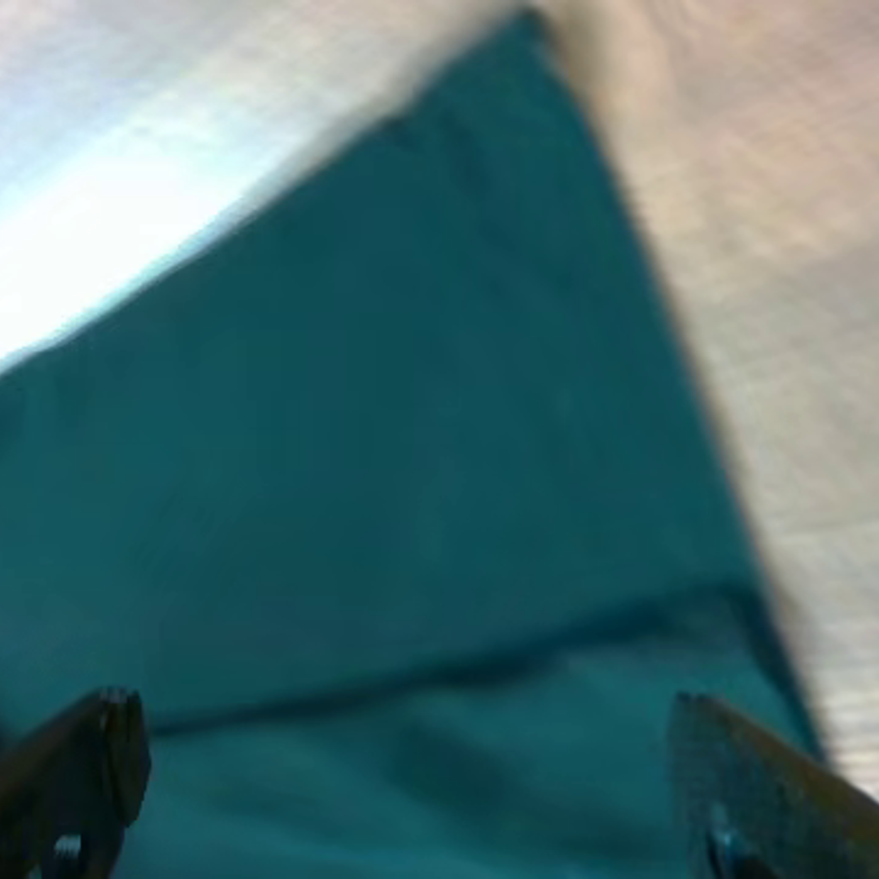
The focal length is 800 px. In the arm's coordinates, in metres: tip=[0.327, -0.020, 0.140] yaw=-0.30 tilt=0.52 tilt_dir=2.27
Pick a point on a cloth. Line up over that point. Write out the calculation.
Cloth: at (328, 509)
Where the gripper would land: (638, 483)
Offset right in the picture ≈ -0.110 m
Offset up in the picture ≈ -0.021 m
Picture right, in the arm's axes = (cos(yaw), sin(yaw)) = (cos(-0.30), sin(-0.30)) = (0.955, -0.296)
Picture up, in the arm's axes = (-sin(yaw), cos(yaw)) = (0.296, 0.955)
Move = offset right · picture right + offset up · picture up = -0.110 · (0.955, -0.296) + (-0.021) · (0.296, 0.955) = (-0.111, 0.013) m
Goal = tip + move = (0.327, -0.020) + (-0.111, 0.013) = (0.216, -0.007) m
Distance to move = √((-0.111)² + 0.013²) = 0.112 m
Lined up before the move (within 0.02 m)? 0.112 ≥ 0.02, so no
